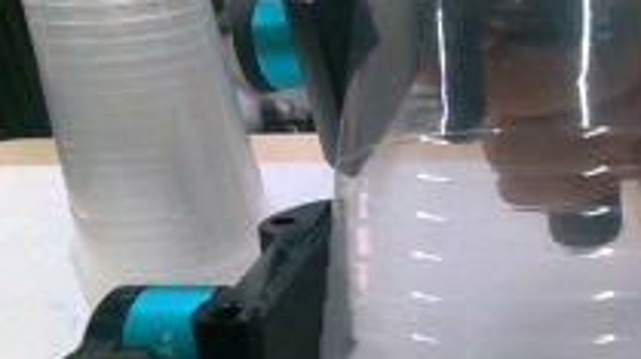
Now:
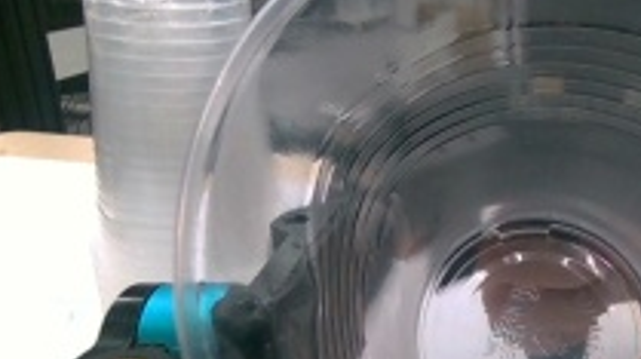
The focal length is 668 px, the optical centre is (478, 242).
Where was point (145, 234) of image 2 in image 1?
[124, 233]
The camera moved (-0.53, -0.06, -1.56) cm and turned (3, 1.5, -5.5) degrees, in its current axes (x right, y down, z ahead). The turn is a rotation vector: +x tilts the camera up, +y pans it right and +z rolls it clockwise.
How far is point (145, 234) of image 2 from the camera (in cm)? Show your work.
In image 1: (124, 233)
Lens distortion: small
With the camera's turn undone = (124, 233) rotated by (-3, -1.5, 5.5) degrees = (102, 233)
Parallax in x = 102 - 145 = -43 px
Pixels from centre = 102 - 478 = -376 px
Depth = (focal length * move right - pixels from centre * move ahead) / parallax = (668 * (-0.53) - (-376) * (-1.56)) / (-43) = (-354.04 - 586.56) / (-43) = -940.6 / (-43) = 21.9 cm
